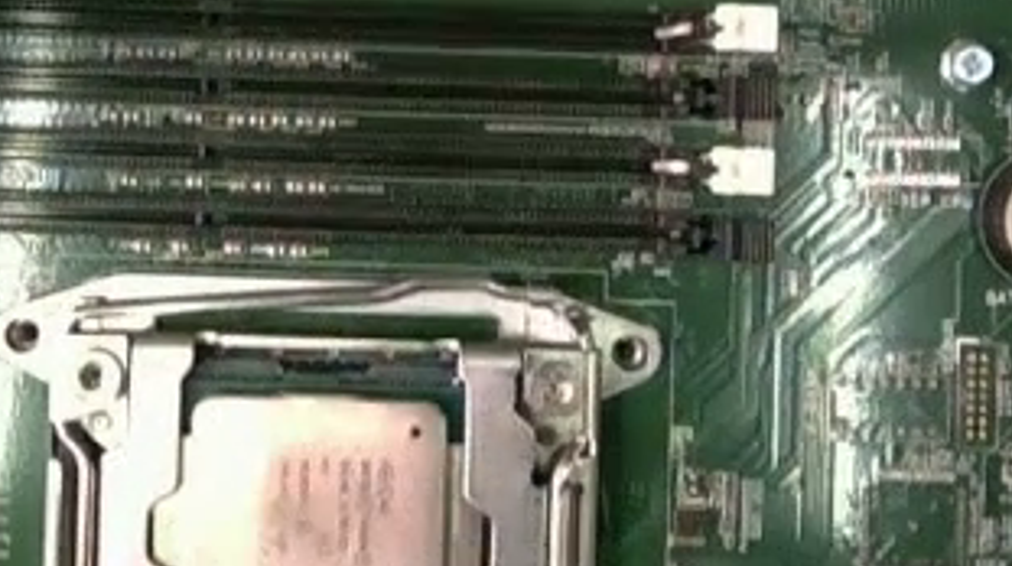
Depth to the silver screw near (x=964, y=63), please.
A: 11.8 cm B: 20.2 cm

B

